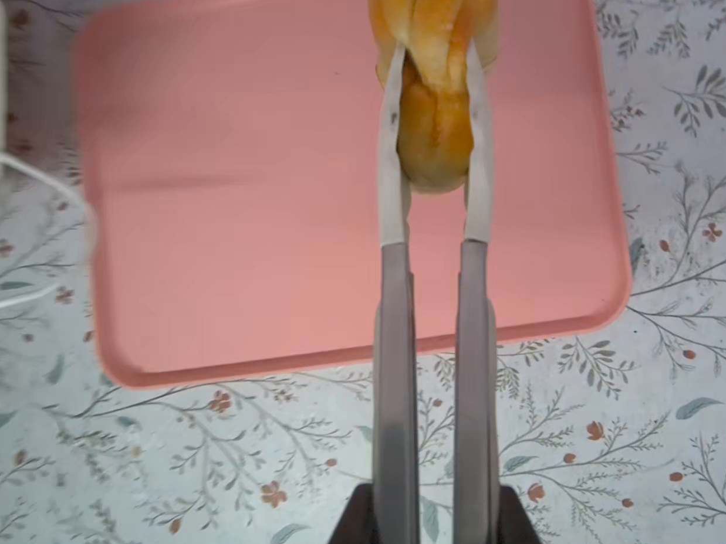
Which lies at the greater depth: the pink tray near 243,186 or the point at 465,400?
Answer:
the pink tray near 243,186
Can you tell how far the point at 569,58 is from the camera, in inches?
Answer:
10.2 inches
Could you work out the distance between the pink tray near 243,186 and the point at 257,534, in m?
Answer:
0.239 meters
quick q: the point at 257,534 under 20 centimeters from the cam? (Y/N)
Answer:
N
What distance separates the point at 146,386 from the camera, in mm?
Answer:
326 millimeters
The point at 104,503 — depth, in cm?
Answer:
33.3 centimeters
